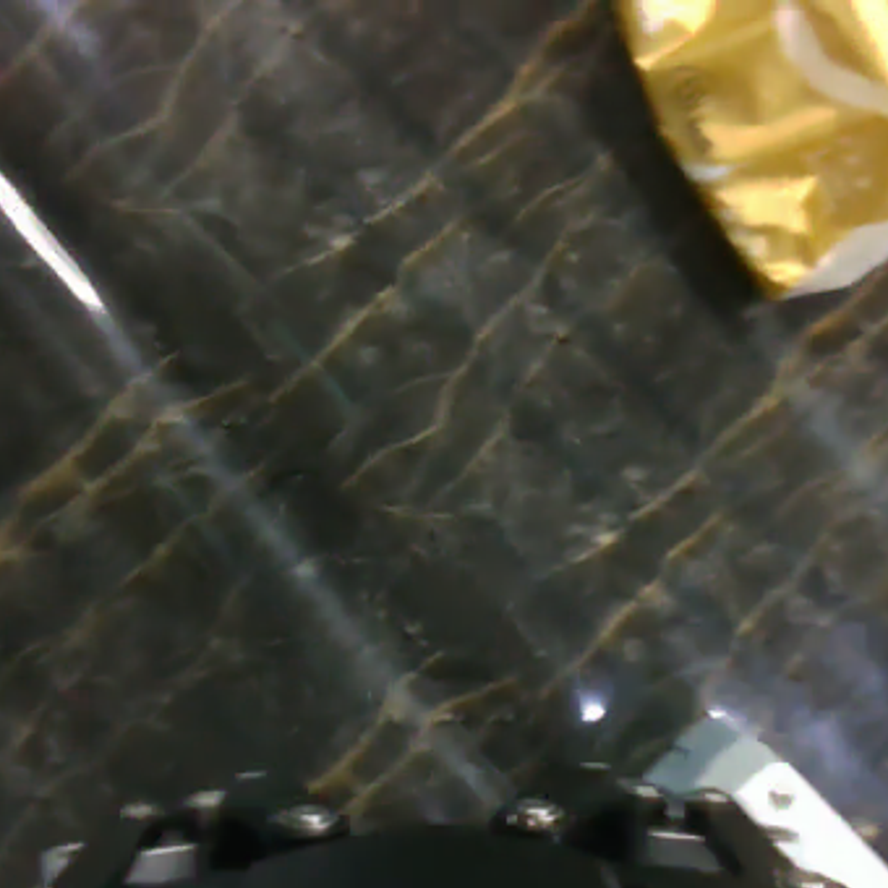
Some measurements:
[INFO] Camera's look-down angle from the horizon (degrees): 87
